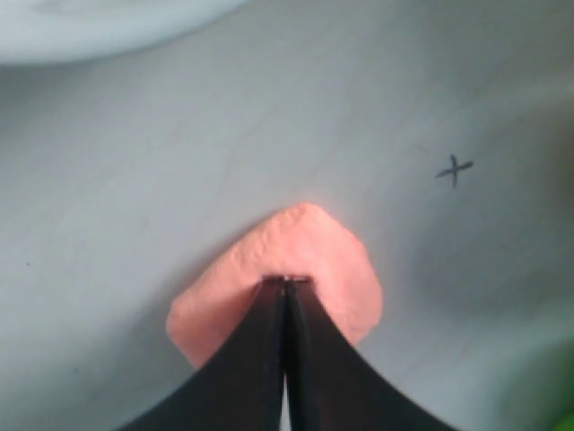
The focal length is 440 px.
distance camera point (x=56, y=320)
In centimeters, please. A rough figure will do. Close to 14 cm.
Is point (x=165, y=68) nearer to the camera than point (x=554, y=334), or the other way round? point (x=165, y=68)
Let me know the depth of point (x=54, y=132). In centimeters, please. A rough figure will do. Close to 12 cm.
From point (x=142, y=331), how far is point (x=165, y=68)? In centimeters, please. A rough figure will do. approx 8 cm
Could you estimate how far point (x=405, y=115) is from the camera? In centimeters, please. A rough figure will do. Its depth is about 12 cm.
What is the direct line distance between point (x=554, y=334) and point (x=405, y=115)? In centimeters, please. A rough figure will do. Estimated: 9 cm.
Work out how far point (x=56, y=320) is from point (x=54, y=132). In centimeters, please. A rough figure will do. About 6 cm apart.
